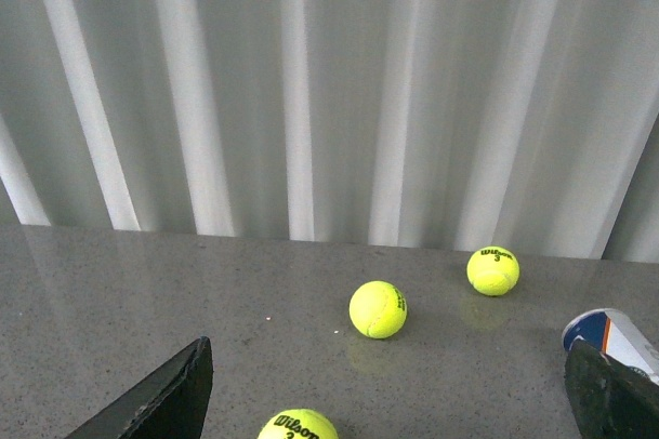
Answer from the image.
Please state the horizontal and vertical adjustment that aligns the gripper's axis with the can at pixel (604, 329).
right: 0.233 meters / down: 0.182 meters
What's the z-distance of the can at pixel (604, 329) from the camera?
around 0.400 meters
